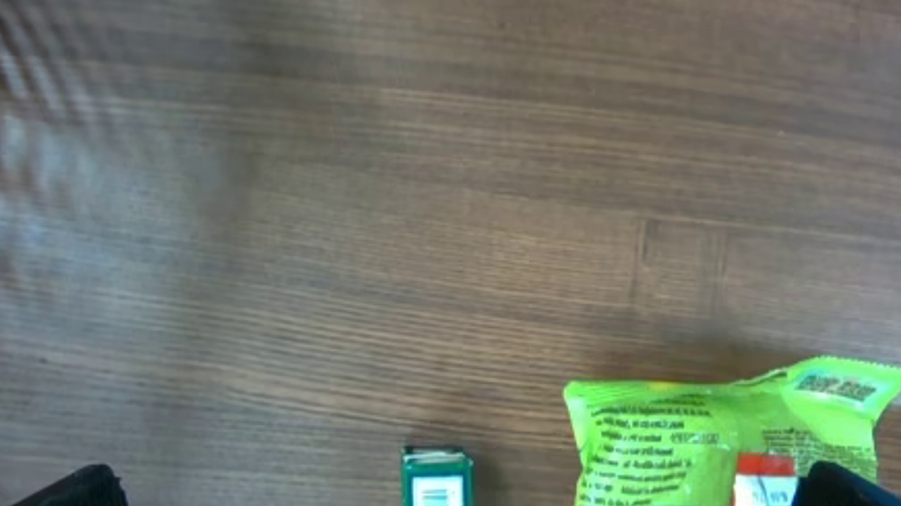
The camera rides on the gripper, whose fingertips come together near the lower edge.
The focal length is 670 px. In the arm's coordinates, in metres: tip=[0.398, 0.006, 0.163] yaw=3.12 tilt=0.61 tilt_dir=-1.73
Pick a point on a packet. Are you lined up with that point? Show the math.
Packet: at (699, 451)
Spot straight below the gripper: (420, 410)
Gap right in the image ≈ 0.099 m
Gap up in the image ≈ -0.012 m
Image right, in the arm's axes = (cos(yaw), sin(yaw)) = (cos(3.12), sin(3.12)) = (-1.000, 0.022)
Image up, in the arm's axes = (-sin(yaw), cos(yaw)) = (-0.022, -1.000)
Move = gap right · image right + gap up · image up = 0.099 · (-1.000, 0.022) + (-0.012) · (-0.022, -1.000) = (-0.099, 0.014) m
Target = tip + move = (0.398, 0.006) + (-0.099, 0.014) = (0.299, 0.020) m
Length of the move = √((-0.099)² + 0.014²) = 0.100 m
Lined up (within 0.02 m)? 0.100 ≥ 0.02, so no
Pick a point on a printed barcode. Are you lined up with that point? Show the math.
Printed barcode: at (437, 496)
Spot straight below the gripper: (420, 410)
Gap right in the image ≈ 0.005 m
Gap up in the image ≈ -0.027 m
Image right, in the arm's axes = (cos(yaw), sin(yaw)) = (cos(3.12), sin(3.12)) = (-1.000, 0.022)
Image up, in the arm's axes = (-sin(yaw), cos(yaw)) = (-0.022, -1.000)
Move = gap right · image right + gap up · image up = 0.005 · (-1.000, 0.022) + (-0.027) · (-0.022, -1.000) = (-0.004, 0.027) m
Target = tip + move = (0.398, 0.006) + (-0.004, 0.027) = (0.394, 0.033) m
Length of the move = √((-0.004)² + 0.027²) = 0.027 m
Lined up (within 0.02 m)? 0.027 ≥ 0.02, so no
